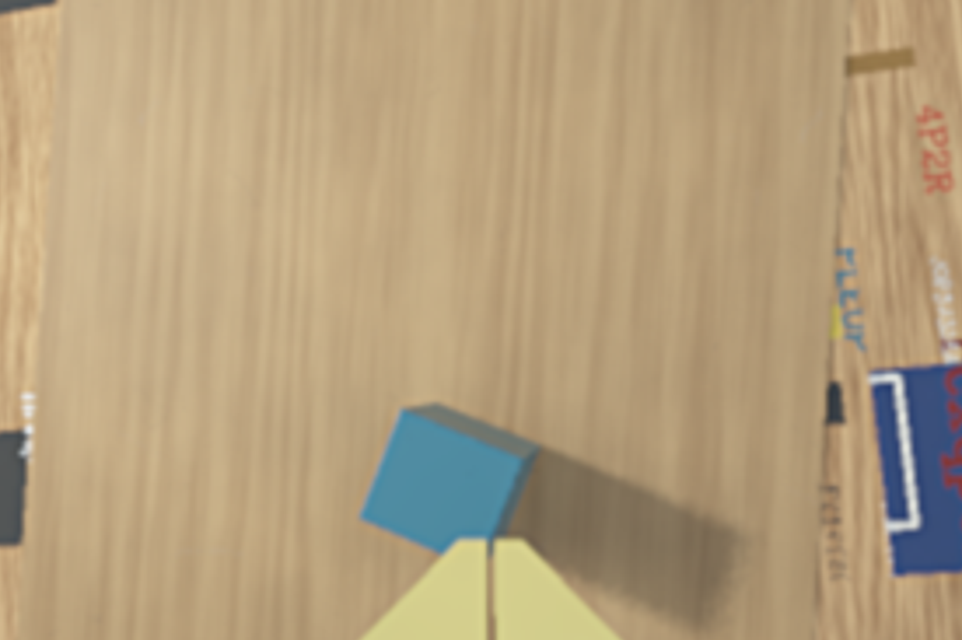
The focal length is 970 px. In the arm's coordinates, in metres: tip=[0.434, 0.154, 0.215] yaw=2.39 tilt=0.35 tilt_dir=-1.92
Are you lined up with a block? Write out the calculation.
Block: pixel (449, 477)
Where the gripper would land: (559, 482)
Error right in the image ≈ -0.023 m
Error up in the image ≈ 0.006 m
Image right, in the arm's axes = (cos(yaw), sin(yaw)) = (cos(2.39), sin(2.39)) = (-0.731, 0.683)
Image up, in the arm's axes = (-sin(yaw), cos(yaw)) = (-0.683, -0.731)
Move = error right · image right + error up · image up = -0.023 · (-0.731, 0.683) + 0.006 · (-0.683, -0.731) = (0.013, -0.020) m
Goal = tip + move = (0.434, 0.154) + (0.013, -0.020) = (0.447, 0.134) m
Length of the move = √(0.013² + (-0.020)²) = 0.024 m
Lined up (within 0.02 m)? 0.024 ≥ 0.02, so no
